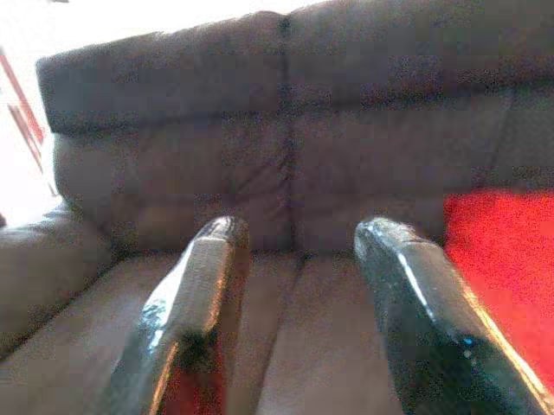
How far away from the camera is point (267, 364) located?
19.97 inches

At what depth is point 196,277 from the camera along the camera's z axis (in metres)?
0.065

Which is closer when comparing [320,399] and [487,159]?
[320,399]

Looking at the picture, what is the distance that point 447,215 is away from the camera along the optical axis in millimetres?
623

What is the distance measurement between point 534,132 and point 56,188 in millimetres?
1041

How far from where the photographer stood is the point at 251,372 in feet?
1.635

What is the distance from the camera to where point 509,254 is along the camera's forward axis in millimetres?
474

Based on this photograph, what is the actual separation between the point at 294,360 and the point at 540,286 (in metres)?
0.324

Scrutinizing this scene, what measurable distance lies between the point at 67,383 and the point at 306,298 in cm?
38.9

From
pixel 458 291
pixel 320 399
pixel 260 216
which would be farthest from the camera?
pixel 260 216

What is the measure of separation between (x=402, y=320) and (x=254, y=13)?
28.71 inches

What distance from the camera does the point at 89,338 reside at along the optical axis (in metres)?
0.612

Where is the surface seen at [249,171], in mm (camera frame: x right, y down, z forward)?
(-63, -75, 751)

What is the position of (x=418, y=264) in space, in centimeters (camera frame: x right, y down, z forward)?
(2.7, 1.1, 6.8)

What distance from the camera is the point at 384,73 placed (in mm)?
616

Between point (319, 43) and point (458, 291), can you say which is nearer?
point (458, 291)

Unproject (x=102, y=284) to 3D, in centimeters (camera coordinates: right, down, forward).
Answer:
(-39.7, 17.3, 78.8)

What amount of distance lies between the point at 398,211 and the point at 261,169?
28.7cm

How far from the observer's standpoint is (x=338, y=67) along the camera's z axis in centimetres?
63.6

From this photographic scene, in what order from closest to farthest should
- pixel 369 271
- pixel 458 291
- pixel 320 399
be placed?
pixel 458 291, pixel 369 271, pixel 320 399

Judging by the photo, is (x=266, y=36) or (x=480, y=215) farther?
(x=266, y=36)

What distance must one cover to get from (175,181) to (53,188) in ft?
1.212

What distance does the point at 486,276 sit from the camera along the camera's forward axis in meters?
0.461
